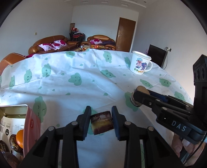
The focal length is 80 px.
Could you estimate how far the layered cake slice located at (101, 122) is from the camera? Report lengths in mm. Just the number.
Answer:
97
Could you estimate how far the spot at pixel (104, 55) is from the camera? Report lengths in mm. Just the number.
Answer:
355
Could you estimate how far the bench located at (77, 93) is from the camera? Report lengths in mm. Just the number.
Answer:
205
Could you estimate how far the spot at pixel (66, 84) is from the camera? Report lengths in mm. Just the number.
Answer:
227
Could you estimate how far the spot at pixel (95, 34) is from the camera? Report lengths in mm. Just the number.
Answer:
3500
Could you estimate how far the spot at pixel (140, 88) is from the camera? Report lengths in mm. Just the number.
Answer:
142
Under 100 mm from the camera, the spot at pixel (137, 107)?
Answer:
no
